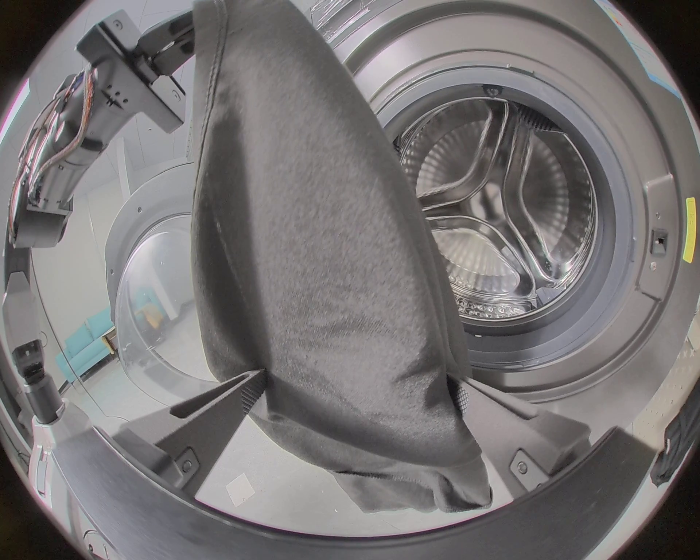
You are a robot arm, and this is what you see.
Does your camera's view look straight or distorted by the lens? Distorted, like a fisheye
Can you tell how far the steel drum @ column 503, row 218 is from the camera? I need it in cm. 33.3 centimeters
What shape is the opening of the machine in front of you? Round
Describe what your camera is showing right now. My gripper is holding a piece of dark grey fabric in front of an open front-loading washing machine, with another robot arm at the upper left.
